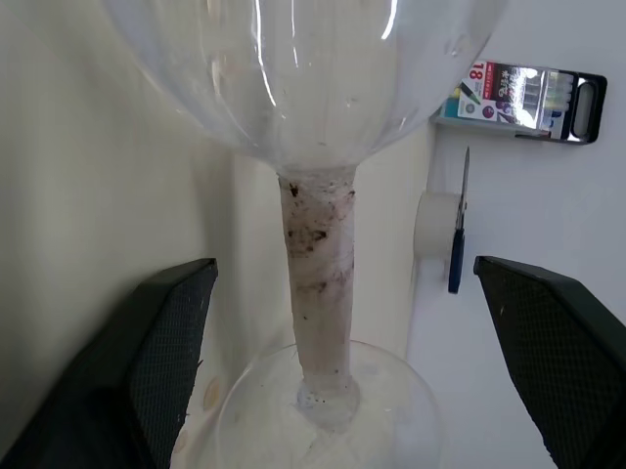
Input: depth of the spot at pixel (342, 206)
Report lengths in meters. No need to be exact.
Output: Roughly 0.08m from the viewpoint.
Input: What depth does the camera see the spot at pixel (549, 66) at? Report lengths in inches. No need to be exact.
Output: I'd estimate 18in.
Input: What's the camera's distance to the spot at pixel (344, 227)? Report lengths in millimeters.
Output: Depth: 87mm.
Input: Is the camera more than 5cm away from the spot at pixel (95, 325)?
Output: yep
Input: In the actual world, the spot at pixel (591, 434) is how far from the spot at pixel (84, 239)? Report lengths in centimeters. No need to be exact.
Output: Estimated: 9cm.
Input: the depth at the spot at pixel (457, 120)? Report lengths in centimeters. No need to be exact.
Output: 43cm from the camera.
